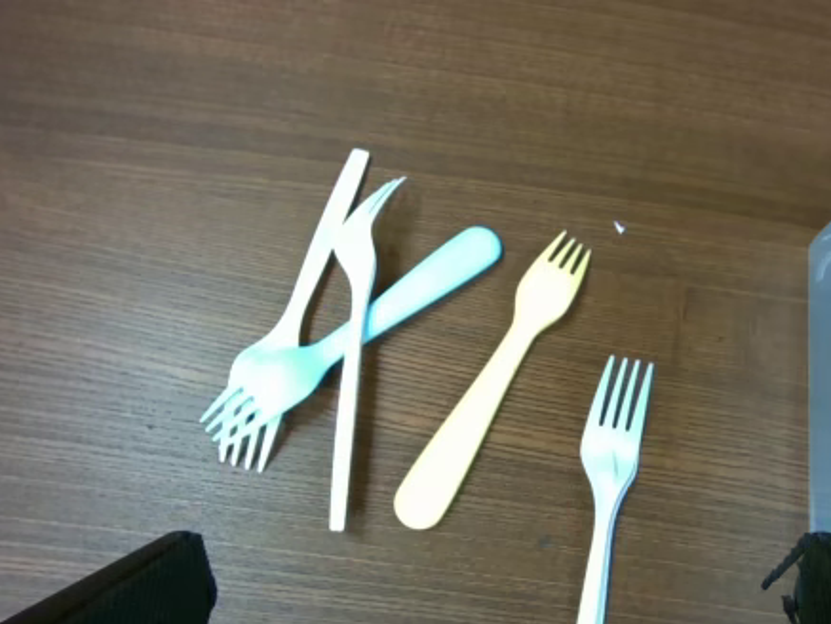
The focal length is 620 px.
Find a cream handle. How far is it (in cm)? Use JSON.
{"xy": [426, 491], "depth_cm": 26.6}
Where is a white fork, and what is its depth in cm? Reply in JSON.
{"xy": [613, 430], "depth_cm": 28.2}
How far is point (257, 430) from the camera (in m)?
0.27
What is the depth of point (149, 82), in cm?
32.5
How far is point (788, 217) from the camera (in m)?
0.33
